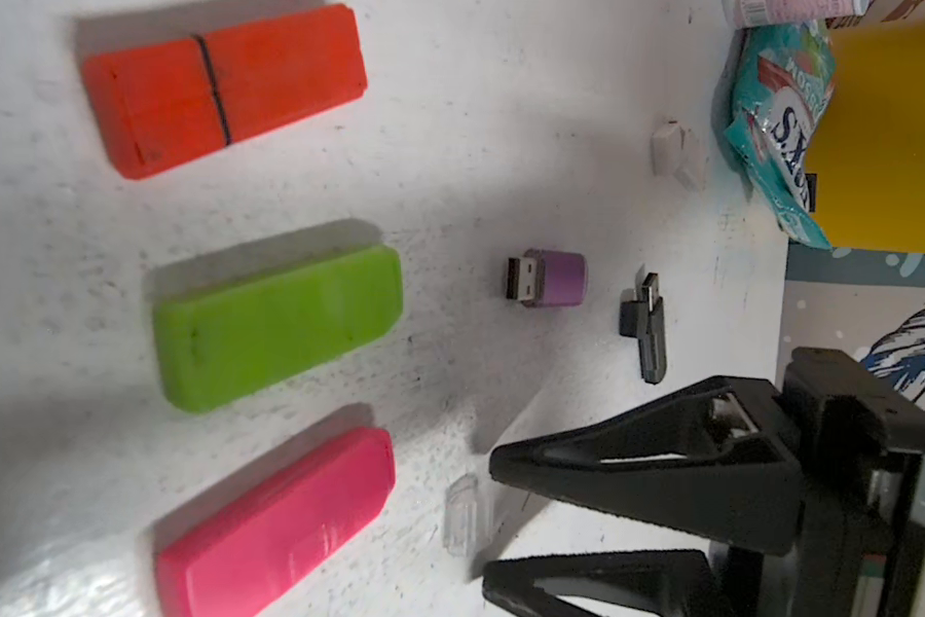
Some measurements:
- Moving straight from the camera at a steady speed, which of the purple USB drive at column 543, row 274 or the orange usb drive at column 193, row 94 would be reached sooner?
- The orange usb drive.
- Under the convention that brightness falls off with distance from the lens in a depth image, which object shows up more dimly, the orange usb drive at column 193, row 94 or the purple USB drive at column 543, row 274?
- The purple USB drive.
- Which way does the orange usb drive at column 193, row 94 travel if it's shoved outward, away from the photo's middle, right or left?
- Left.
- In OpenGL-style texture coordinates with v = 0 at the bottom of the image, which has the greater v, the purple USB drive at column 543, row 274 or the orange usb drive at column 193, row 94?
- The orange usb drive.
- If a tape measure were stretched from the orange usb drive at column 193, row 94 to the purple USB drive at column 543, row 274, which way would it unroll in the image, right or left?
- Right.
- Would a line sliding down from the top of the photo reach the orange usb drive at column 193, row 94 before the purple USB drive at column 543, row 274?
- Yes.
